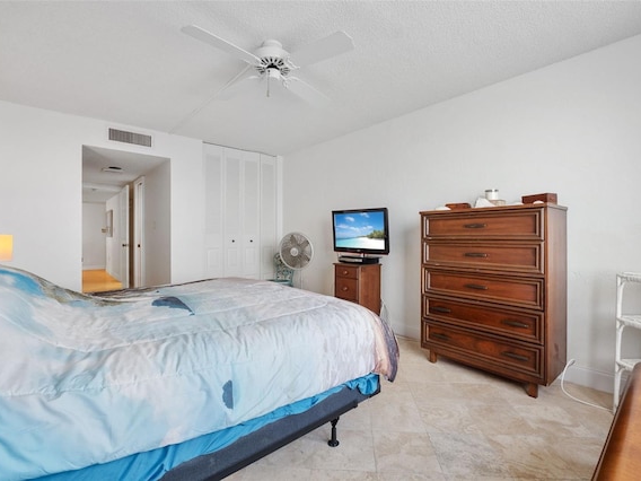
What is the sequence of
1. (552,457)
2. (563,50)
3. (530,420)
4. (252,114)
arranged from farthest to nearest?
(252,114) → (563,50) → (530,420) → (552,457)

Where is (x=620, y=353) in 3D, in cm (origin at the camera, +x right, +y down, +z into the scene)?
(194, 73, 196)

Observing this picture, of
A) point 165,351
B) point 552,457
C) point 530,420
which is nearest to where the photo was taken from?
point 165,351

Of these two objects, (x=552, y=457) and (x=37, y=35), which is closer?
(x=552, y=457)

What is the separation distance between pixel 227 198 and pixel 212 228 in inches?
20.8

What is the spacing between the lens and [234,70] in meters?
2.60

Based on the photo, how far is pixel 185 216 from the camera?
14.3 ft

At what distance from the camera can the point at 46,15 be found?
1968mm

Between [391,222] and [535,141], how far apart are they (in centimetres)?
158

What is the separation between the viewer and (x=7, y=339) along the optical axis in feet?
2.87

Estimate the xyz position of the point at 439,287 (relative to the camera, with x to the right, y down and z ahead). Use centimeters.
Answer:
(103, 41, 265)

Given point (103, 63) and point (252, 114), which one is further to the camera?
point (252, 114)

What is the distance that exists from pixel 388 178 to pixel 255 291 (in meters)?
2.35

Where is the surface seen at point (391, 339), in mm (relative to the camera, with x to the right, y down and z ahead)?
(405, 564, 1761)

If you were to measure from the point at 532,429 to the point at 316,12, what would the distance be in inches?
110

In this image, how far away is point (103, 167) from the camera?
15.9 feet

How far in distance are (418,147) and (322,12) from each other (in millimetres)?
1848

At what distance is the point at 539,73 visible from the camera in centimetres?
249

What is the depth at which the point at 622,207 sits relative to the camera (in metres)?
2.12

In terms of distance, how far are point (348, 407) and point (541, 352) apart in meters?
1.44

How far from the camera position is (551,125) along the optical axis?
2.43 meters

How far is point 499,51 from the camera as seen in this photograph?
2.25 meters
